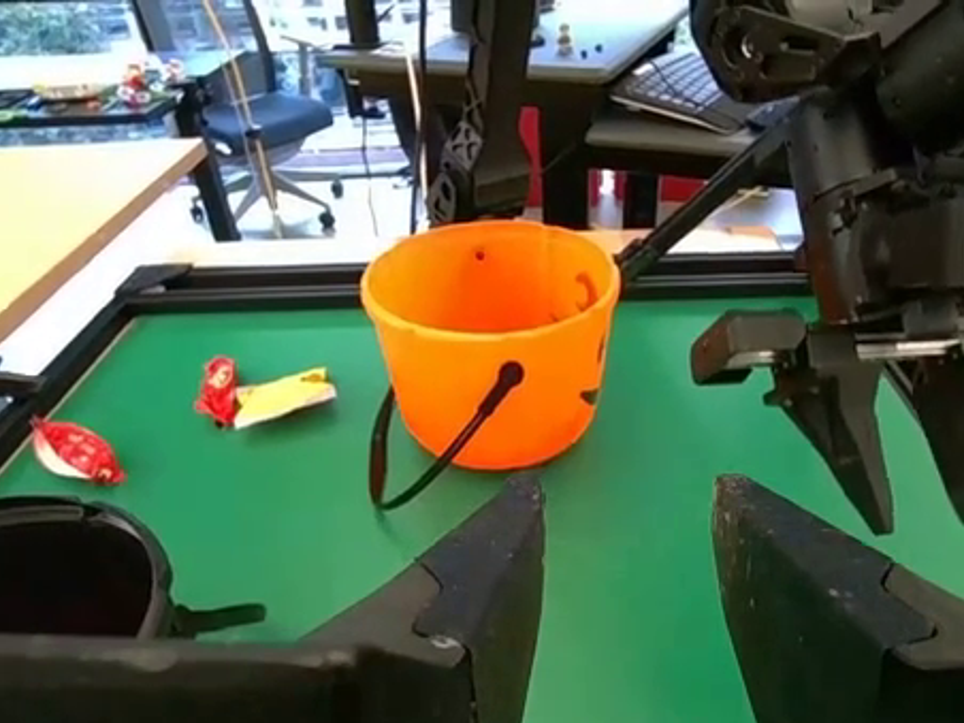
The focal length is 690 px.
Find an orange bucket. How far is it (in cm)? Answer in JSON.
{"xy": [491, 291], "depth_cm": 57.3}
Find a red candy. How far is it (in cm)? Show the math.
Location: (75, 455)
Endpoints: (72, 477), (83, 427)
Apparent size = √((83 − 72)² + (477 − 427)²) = 51 px
Actual size ≈ 3.9 cm
Depth = focal length × actual size / apparent size = 690 × 3.9 / 51 = 52.8 cm
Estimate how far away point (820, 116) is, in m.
0.331
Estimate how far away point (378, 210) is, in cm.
309.6
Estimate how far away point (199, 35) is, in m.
2.835
